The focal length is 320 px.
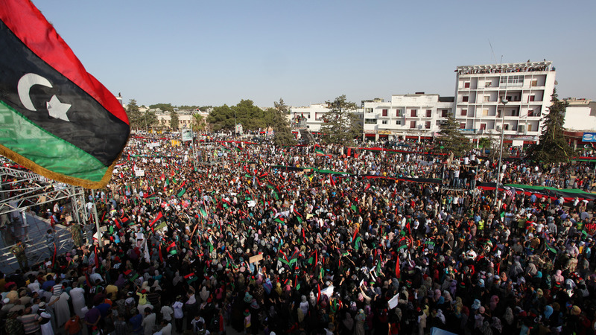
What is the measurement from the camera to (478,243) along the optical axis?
434 inches

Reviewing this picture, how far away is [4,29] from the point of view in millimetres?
4066

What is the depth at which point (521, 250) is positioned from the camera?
10.4 meters

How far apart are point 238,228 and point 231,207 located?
2.30 meters

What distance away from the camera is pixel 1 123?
4234mm

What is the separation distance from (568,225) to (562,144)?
1809cm

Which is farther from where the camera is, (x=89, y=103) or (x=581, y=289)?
(x=581, y=289)

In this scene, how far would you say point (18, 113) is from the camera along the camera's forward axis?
4336 mm

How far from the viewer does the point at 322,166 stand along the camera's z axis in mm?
26641

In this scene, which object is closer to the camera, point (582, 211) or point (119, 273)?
point (119, 273)

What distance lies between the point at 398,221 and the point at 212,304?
810 centimetres

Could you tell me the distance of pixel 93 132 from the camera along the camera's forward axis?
16.7 ft

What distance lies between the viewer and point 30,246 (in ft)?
37.1

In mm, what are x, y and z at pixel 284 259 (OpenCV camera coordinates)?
(-383, 2699, 9250)

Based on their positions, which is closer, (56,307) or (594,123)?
(56,307)

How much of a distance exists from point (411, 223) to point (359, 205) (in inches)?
108

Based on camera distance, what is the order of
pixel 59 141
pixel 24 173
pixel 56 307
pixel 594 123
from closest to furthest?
pixel 59 141 < pixel 56 307 < pixel 24 173 < pixel 594 123

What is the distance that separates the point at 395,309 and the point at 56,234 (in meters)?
13.4

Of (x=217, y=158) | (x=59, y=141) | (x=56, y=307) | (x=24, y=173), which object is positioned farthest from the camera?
(x=217, y=158)

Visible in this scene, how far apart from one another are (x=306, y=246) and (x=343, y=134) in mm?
30316

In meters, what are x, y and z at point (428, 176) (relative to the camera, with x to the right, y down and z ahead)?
(9.18, 0.61, 22.27)

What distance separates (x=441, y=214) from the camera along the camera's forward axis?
44.0ft

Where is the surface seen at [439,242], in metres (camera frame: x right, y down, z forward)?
(4.83, 2.55, 10.72)
